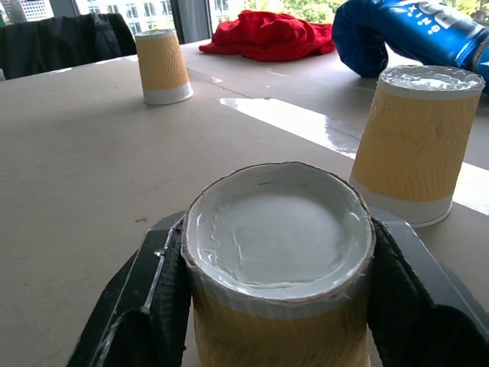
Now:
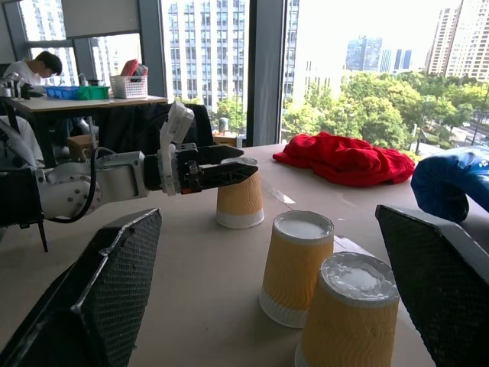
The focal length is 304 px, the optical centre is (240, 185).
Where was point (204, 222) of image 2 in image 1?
[128, 107]
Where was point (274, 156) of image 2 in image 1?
[201, 47]
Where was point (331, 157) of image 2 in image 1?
[257, 34]
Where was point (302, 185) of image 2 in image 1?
[230, 67]
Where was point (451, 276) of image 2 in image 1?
on the gripper
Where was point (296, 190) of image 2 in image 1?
[225, 72]
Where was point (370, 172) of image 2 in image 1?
[296, 42]
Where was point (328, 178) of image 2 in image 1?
[256, 58]
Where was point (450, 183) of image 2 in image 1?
[366, 25]
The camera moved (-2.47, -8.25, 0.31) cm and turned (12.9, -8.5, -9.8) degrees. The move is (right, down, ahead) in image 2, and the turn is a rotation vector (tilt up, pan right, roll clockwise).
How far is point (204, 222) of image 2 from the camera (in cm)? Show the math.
Same point in image 1: (128, 107)
Lens distortion: small
Corrected for the turn = (128, 107) rotated by (-12.9, 8.5, 9.8) degrees = (188, 166)
Disparity in y = 166 - 222 = -56 px
Pixels from centre = 166 - 185 = -19 px
Depth = (focal length * move down - pixels from centre * move ahead) / disparity = (304 * (-8.25) - (-19) * 0.31) / (-56) = (-2508 - (-5.89)) / (-56) = -2502.11 / (-56) = 44.7 cm
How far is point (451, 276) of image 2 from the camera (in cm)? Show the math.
Same point in image 1: it moves with the camera, so can't triangulate
Depth by eye ≈ 6.7 cm
